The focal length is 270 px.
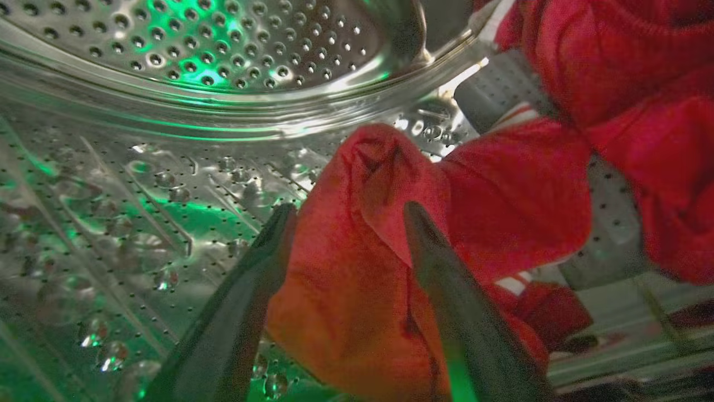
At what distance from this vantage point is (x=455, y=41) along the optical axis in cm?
27.4

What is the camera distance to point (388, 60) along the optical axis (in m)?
0.282
